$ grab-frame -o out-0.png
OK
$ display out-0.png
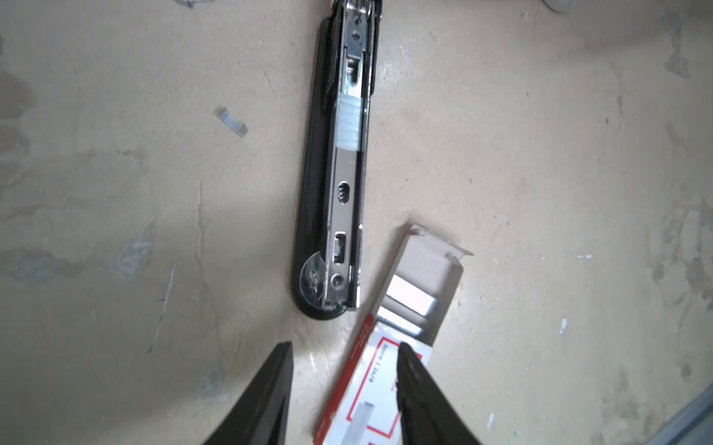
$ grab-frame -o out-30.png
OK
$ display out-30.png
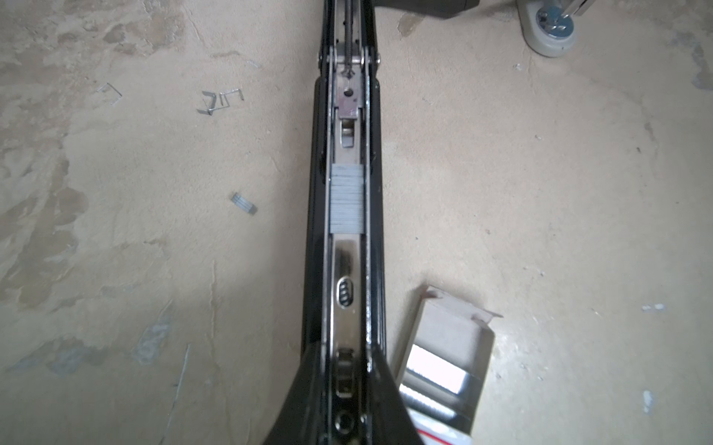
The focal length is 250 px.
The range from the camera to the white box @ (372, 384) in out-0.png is thirteen centimetres.
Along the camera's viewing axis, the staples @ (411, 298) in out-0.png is fourteen centimetres out.
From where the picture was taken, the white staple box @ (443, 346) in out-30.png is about thirteen centimetres away.
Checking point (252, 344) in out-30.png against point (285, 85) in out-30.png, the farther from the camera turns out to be point (285, 85) in out-30.png.
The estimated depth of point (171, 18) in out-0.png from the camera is thirteen centimetres.
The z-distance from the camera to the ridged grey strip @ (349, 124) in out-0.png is twelve centimetres.
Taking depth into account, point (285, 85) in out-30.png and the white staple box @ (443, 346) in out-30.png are seventeen centimetres apart.
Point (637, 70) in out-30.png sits nineteen centimetres from the camera.
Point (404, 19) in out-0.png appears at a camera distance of sixteen centimetres.
